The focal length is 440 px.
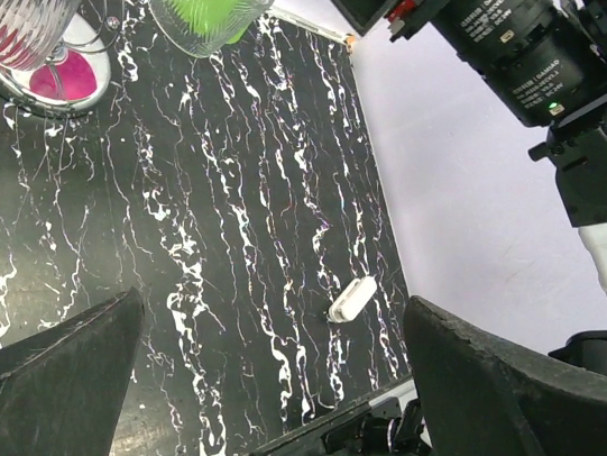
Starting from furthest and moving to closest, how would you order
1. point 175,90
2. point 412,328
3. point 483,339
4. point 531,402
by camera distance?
1. point 175,90
2. point 412,328
3. point 483,339
4. point 531,402

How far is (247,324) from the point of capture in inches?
23.39

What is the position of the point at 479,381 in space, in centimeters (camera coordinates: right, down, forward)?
(3.7, 3.2, 9.3)

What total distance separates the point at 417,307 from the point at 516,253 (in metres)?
0.765

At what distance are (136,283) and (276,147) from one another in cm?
34.3

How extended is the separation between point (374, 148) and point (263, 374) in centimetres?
56.8

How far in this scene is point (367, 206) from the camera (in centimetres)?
88.0

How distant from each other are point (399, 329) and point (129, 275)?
542mm

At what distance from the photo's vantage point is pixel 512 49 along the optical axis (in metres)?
0.278

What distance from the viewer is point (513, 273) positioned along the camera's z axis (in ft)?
2.681

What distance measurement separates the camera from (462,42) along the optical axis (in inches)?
11.31

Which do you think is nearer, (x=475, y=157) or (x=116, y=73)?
(x=116, y=73)

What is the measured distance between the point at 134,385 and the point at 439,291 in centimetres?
64.5

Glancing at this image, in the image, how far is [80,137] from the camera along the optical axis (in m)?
0.494

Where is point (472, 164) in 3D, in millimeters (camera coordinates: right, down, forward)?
(323, -121, 864)

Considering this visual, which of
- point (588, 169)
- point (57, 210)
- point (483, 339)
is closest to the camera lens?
point (483, 339)

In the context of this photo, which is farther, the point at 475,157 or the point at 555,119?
the point at 475,157

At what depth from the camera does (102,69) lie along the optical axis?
0.519 m

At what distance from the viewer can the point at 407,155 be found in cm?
95.6

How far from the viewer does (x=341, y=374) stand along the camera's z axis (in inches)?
27.60

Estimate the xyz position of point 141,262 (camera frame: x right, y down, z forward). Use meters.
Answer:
(-0.191, 0.040, 0.509)

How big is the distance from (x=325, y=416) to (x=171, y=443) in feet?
0.842

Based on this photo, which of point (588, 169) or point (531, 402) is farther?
point (588, 169)
